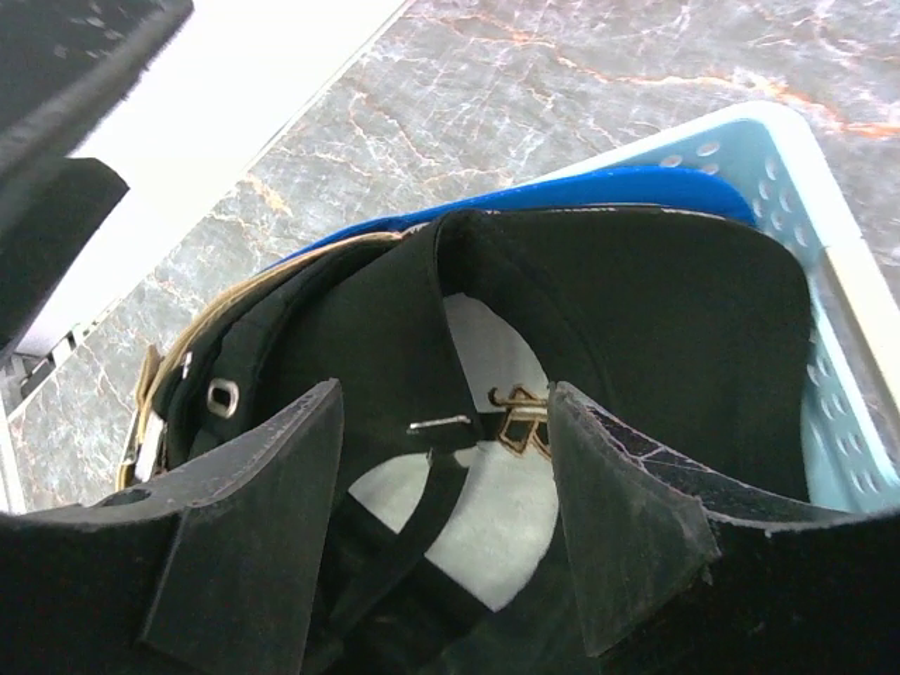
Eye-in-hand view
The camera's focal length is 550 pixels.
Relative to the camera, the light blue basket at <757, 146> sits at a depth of 20.7 cm.
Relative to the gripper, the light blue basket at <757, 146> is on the right.
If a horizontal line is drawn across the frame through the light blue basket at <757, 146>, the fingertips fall below it.
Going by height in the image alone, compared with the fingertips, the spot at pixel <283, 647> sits lower.
